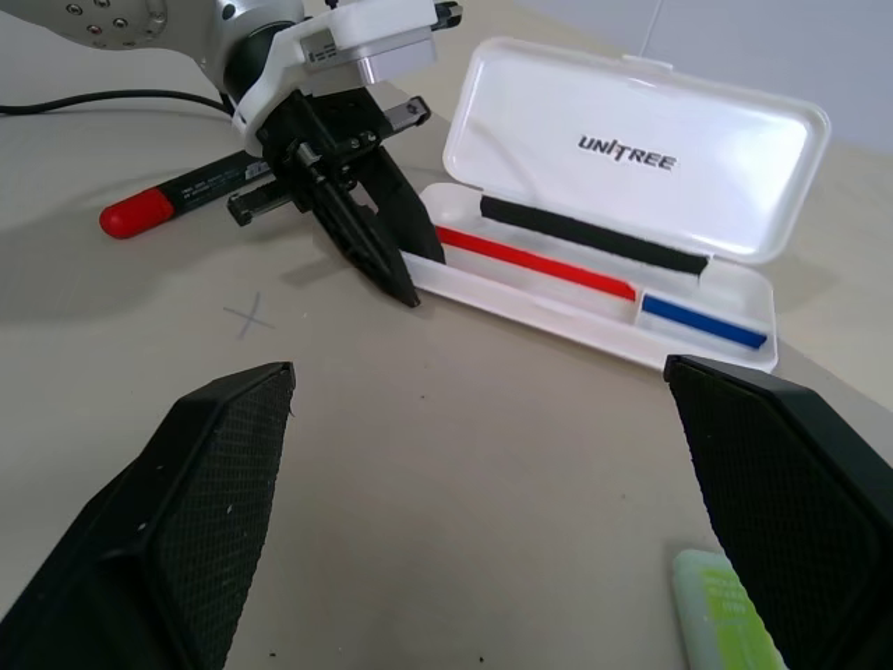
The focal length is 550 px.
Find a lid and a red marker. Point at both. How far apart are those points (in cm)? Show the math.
Lid: pixel (628, 145), depth ≈ 28.9 cm
Red marker: pixel (184, 194), depth ≈ 29.2 cm
Gap in the image plane ≈ 23.7 cm
Depth gap = 29.2 - 28.9 = 0.3 cm
Straight-line distance = √(gap in the image plane² + depth gap²) = √(23.7² + 0.3²) = 23.7 cm
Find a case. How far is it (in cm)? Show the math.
Location: (687, 164)
Edges: (443, 157), (781, 249)
Size in pixels = √((781 - 443)² + (249 - 157)²) = 350 px
Physical size ≈ 18.5 cm
Depth = focal length × physical size / size in pixels = 550 × 18.5 / 350 = 29.1 cm
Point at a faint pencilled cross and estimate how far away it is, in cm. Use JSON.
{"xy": [249, 317], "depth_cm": 24.5}
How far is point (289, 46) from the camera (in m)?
0.211
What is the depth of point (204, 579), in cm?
6.5
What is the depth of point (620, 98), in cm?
28.6
